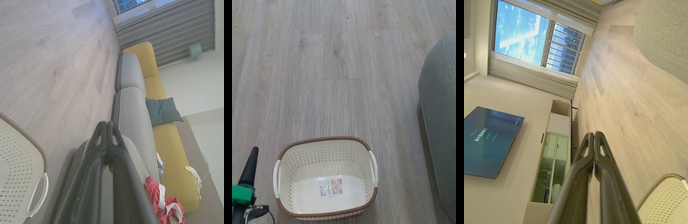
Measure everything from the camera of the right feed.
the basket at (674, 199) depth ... 1.5 ft
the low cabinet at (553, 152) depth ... 5.8 ft
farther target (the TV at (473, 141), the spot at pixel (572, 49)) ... the spot at pixel (572, 49)
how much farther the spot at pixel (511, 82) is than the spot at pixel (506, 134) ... 5.2 ft
